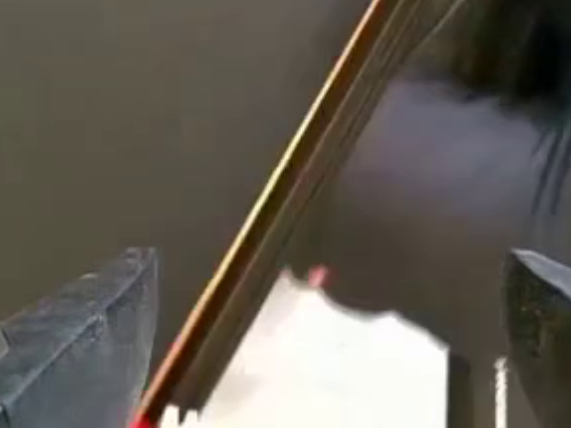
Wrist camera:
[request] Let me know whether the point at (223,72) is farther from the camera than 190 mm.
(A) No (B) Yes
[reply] (B) Yes
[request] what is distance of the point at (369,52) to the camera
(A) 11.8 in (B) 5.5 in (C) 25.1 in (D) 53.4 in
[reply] (A) 11.8 in
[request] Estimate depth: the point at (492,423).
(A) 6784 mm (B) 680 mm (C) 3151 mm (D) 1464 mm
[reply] (B) 680 mm
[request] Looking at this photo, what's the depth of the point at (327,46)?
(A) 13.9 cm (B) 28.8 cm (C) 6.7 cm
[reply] (B) 28.8 cm
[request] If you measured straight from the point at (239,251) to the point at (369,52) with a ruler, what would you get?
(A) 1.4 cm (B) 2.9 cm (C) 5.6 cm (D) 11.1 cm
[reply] (D) 11.1 cm
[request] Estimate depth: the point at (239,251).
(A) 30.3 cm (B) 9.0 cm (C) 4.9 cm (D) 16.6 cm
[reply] (A) 30.3 cm
